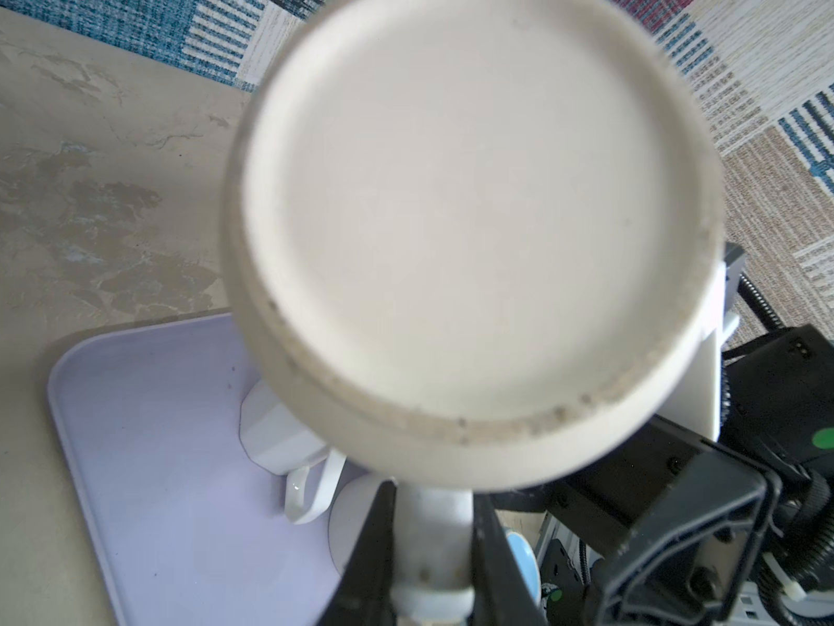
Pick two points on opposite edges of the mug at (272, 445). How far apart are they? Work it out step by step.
True size ~ 9.9 cm
Edge pixels: (240, 415), (331, 501)
Size in the image = sqrt((331 - 240)**2 + (501 - 415)**2) = 125 px
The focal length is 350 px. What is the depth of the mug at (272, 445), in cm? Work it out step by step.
Distance from the camera = focal length * true size / size in the image = 350 * 9.9 / 125 = 27.7 cm
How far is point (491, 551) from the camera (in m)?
0.067
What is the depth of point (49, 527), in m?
0.195
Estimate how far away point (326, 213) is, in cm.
5.2
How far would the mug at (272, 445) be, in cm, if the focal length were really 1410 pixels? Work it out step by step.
Distance from the camera = focal length * true size / size in the image = 1410 * 9.9 / 125 = 111.7 cm
